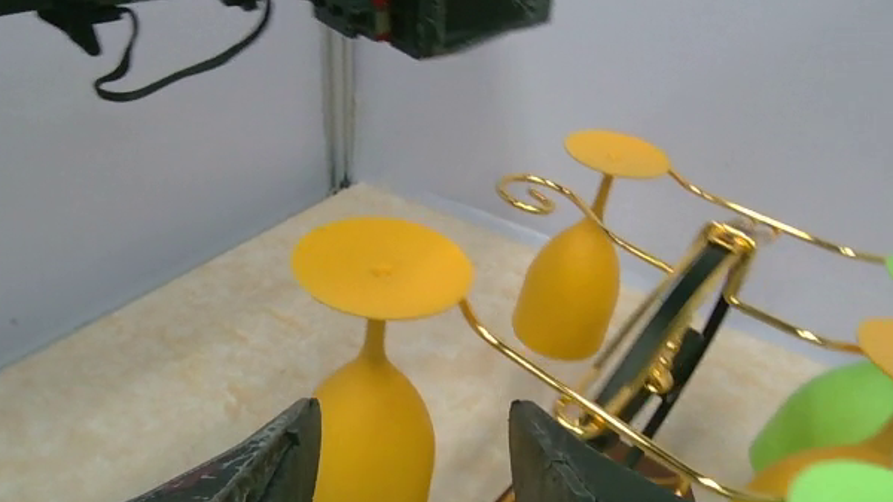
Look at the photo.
How far does the green bowl at pixel column 838, row 408 sit to either side of the jaws? Report lengths in inches. Tell me briefly.
10.6 inches right to line up with the green bowl at pixel column 838, row 408.
I'd like the distance from the camera to the green bowl at pixel column 838, row 408. Report lengths in inches. Tell me briefly.
It's roughly 14.7 inches from the lens.
